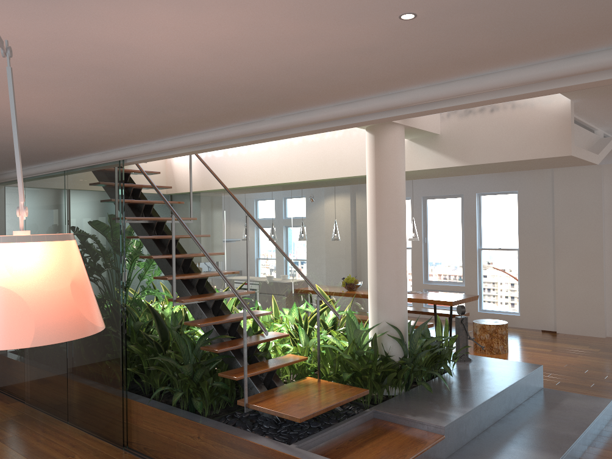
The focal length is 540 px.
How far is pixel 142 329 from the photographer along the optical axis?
5231 mm

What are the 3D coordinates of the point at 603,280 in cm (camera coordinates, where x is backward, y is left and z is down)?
(-827, -455, 78)

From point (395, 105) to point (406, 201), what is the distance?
8.37m

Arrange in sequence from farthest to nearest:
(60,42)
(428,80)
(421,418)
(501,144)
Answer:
(501,144)
(421,418)
(428,80)
(60,42)

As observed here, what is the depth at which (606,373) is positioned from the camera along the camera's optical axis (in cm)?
628

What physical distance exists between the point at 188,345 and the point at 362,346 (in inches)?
60.6

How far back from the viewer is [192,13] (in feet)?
5.19

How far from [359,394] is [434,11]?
9.56 ft

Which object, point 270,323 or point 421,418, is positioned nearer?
point 421,418

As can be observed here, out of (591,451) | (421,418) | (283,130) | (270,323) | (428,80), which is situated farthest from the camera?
(270,323)

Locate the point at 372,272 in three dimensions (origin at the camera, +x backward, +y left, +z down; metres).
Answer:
(-4.53, -0.55, 0.36)

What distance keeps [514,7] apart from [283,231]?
5044 mm

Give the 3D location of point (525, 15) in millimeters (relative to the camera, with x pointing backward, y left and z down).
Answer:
(-1644, -668, -650)

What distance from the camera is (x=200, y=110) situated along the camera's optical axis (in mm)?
2850

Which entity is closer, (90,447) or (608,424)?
(90,447)

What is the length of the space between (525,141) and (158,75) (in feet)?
11.0

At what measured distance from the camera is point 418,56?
2014 millimetres

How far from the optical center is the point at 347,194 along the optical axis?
588cm

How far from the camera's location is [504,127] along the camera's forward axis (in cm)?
461

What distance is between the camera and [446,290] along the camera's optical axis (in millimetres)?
10088

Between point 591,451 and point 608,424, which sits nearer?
point 591,451

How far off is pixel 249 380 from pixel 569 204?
6637 mm

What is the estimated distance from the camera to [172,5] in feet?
5.02
